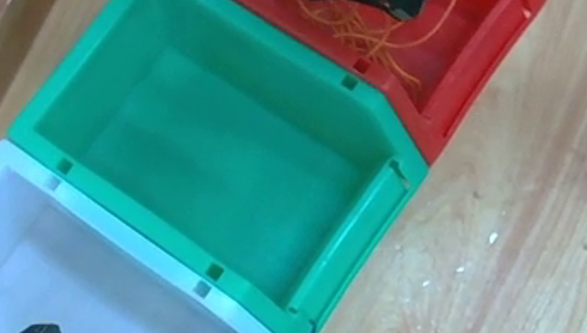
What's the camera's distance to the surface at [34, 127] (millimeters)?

Around 352 millimeters

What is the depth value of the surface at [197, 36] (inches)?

Around 16.2 inches

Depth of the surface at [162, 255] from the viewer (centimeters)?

Around 33.7 centimeters

